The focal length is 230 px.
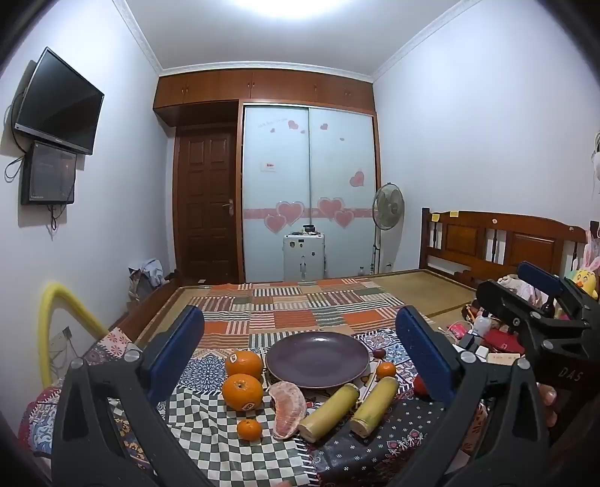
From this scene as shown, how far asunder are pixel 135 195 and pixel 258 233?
1323 mm

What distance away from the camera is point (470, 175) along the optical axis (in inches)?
48.00

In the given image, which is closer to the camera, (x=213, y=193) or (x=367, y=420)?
(x=367, y=420)

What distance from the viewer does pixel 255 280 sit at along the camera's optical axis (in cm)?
233.6

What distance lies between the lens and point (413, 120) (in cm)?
172.7

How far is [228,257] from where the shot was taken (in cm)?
282.7

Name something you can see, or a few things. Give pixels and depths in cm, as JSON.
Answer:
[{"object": "purple plate", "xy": [317, 360], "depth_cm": 40.7}]

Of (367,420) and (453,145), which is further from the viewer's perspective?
(453,145)

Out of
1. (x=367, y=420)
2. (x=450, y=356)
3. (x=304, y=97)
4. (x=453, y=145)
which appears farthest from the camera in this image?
(x=304, y=97)

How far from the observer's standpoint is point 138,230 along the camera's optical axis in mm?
1837

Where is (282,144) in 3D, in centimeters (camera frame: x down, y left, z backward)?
(-100.5, 18.2, -223.7)

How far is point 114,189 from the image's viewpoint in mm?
1372

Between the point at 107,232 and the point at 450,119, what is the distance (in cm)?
273.3

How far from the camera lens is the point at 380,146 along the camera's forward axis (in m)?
2.382

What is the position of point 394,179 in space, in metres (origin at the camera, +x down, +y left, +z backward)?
(-0.644, -0.969, -2.187)

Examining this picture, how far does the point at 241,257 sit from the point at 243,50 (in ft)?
7.283

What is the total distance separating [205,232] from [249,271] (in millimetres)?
902

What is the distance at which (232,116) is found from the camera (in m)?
2.441
